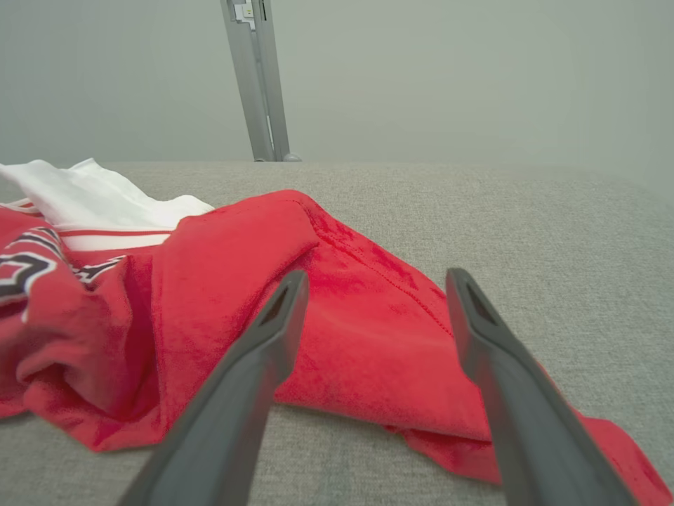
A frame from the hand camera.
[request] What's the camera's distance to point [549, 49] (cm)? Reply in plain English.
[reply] The distance between the lens and point [549, 49] is 53.6 cm.
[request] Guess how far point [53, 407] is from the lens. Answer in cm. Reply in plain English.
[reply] Along the camera's viewing axis, point [53, 407] is 13.9 cm out.
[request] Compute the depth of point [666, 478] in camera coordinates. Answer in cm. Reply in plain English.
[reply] From the viewpoint of this photo, point [666, 478] is 12.7 cm away.
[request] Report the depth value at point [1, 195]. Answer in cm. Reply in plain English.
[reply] Point [1, 195] has a depth from the camera of 33.3 cm.
